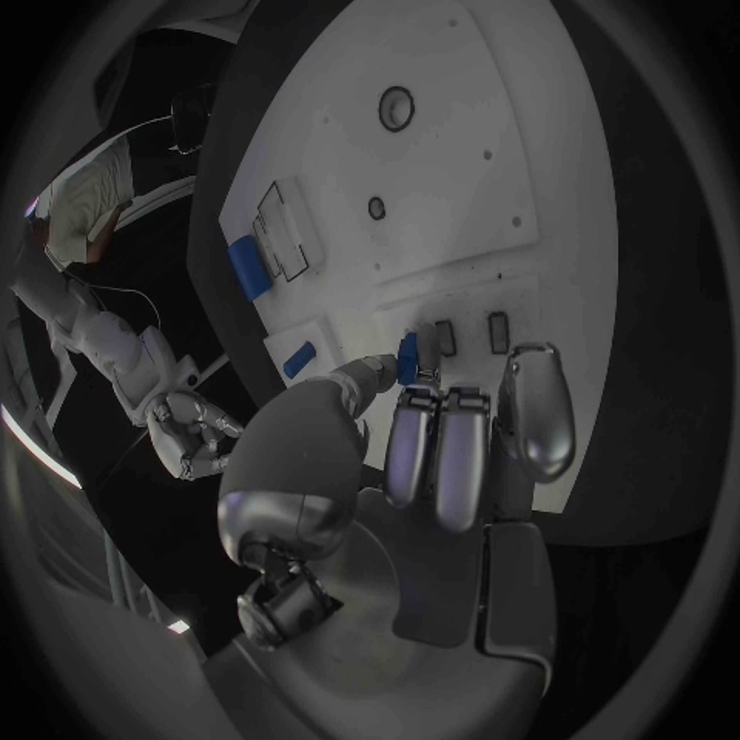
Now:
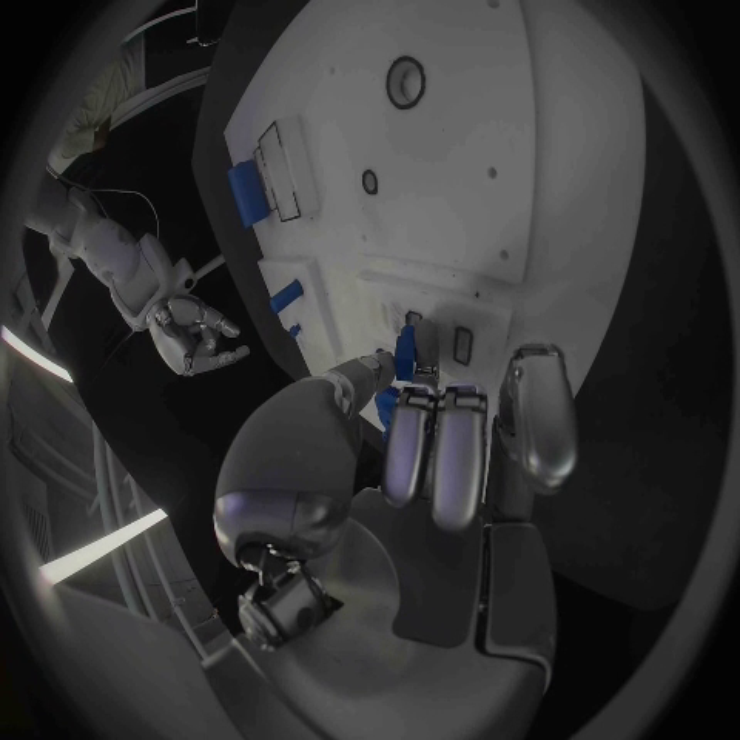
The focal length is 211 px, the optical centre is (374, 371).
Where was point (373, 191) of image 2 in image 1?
[381, 216]
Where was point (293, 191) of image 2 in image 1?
[299, 245]
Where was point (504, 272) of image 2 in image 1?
[520, 237]
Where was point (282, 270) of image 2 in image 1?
[291, 337]
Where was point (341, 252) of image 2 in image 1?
[353, 294]
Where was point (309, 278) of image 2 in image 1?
[320, 334]
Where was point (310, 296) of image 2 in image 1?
[324, 354]
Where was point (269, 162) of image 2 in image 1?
[269, 227]
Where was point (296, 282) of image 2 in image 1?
[308, 344]
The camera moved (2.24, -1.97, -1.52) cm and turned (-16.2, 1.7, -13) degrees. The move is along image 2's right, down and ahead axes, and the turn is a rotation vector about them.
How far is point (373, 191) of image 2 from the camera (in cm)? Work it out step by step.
Match in image 1: (381, 216)
Lens distortion: too large to triangulate
Depth ≈ 10.7 cm
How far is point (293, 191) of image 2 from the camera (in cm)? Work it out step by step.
Match in image 1: (299, 245)
Lens distortion: too large to triangulate
Depth ≈ 13.3 cm
